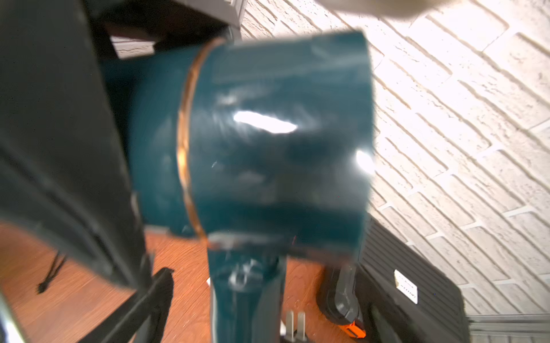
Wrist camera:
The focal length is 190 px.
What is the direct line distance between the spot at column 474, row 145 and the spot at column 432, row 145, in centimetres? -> 7.6 centimetres.
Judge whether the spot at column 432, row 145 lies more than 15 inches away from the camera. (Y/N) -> Y.
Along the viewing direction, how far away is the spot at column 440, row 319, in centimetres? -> 45.5 centimetres.
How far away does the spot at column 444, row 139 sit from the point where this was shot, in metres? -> 0.477 metres.
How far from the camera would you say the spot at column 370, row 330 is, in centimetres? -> 8.6 centimetres.
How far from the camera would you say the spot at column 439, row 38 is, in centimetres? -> 41.7 centimetres.
